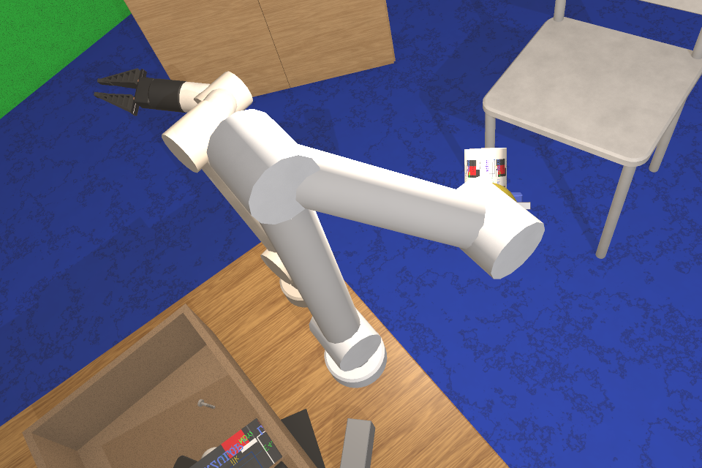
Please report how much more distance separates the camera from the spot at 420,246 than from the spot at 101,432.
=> 0.90m
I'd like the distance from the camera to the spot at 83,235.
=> 2.17m
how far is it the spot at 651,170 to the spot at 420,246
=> 0.78m
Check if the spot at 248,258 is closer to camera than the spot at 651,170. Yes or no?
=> yes
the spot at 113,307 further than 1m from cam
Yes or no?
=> yes
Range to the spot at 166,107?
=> 1.00m
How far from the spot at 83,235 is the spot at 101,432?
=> 1.39m
